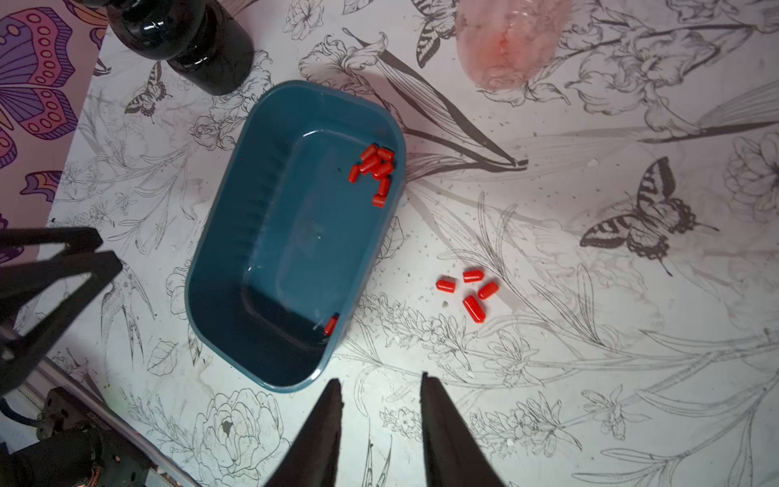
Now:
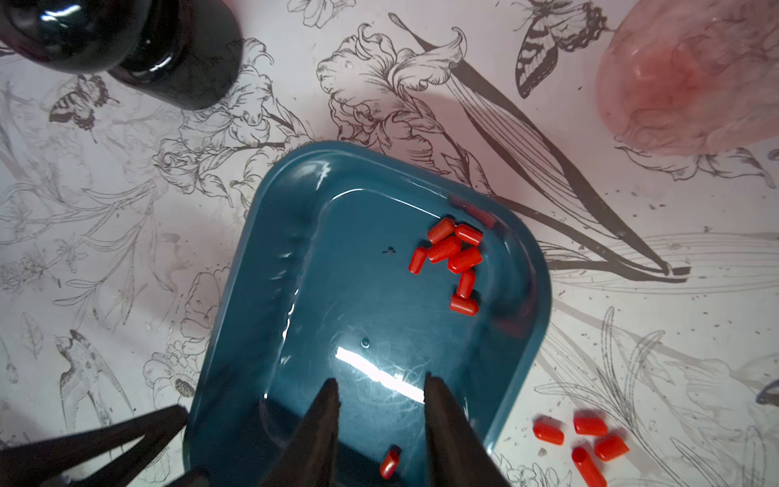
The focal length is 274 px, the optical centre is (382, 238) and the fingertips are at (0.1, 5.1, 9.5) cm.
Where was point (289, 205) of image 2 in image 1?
[271, 134]
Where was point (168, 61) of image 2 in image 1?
[206, 58]
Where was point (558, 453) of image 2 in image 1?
[455, 303]
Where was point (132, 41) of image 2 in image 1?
[187, 44]
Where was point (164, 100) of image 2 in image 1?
[202, 88]
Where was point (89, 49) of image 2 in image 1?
[164, 45]
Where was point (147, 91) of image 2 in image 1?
[192, 78]
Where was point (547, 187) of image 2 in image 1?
[438, 119]
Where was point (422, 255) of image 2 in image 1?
[357, 169]
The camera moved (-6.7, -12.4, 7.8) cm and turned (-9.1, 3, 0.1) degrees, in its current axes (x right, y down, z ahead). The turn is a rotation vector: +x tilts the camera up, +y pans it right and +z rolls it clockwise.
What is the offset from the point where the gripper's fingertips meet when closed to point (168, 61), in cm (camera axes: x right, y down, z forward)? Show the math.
Match in image 1: (206, 58)
Lens distortion: small, but non-square pixels can throw off triangulation
Depth by eye ≈ 18.6 cm
Right of the camera ≈ -14.6 cm
Down from the camera ≈ -11.2 cm
From the fingertips = (right, down, depth) − fingertips = (-14.6, -11.2, 18.6) − (0.1, 5.1, 9.5) = (-14.7, -16.3, 9.1) cm
Between the fingers? no
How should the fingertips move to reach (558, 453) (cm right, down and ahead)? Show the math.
Match in image 1: (455, 303)
Lens distortion: small
Without the rotation = (455, 303) rotated by (9.1, -3, -0.1) degrees = (438, 258)
Disparity in y = 258 − 453 = -195 px
Pixels from centre = 258 − 238 = 20 px
Depth = (focal length × move down − pixels from centre × move ahead) / disparity = (274 × (-12.4) − 20 × 7.8) / (-195) = (-3397.6 − 156) / (-195) = -3553.6 / (-195) = 18.2 cm
Right of the camera ≈ 11.7 cm
Down from the camera ≈ 13.3 cm
From the fingertips = (right, down, depth) − fingertips = (11.7, 13.3, 18.2) − (0.1, 5.1, 9.5) = (11.6, 8.2, 8.7) cm
Between the fingers? no
